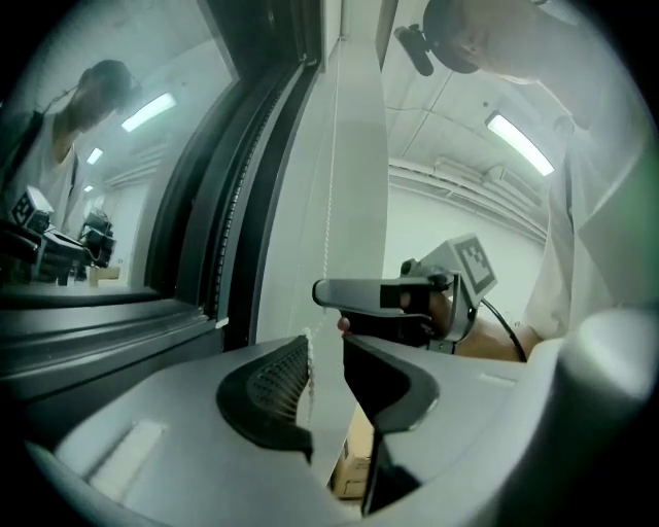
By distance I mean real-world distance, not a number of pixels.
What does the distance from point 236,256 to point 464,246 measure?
32.2cm

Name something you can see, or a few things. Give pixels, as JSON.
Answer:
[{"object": "brown cardboard box", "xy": [353, 468]}]

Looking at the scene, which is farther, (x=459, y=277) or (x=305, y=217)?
(x=305, y=217)

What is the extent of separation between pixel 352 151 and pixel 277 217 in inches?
9.09

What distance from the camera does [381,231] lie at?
0.964ft

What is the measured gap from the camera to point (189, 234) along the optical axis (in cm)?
20.9

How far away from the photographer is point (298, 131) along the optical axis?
12.72 inches

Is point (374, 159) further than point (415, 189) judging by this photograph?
No

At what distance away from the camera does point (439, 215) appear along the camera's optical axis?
196.8 centimetres

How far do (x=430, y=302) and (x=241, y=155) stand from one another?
35.1 cm

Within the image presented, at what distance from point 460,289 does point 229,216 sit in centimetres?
30.9

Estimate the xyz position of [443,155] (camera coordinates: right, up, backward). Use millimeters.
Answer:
(1503, 1382, -1507)

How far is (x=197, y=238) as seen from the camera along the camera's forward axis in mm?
210

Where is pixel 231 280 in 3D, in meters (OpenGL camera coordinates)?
(-0.174, -0.033, -0.254)

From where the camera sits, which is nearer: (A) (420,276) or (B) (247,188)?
(A) (420,276)

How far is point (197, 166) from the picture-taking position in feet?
0.721

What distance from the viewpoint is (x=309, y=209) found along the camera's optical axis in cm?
30.3

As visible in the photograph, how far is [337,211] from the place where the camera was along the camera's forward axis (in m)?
0.301
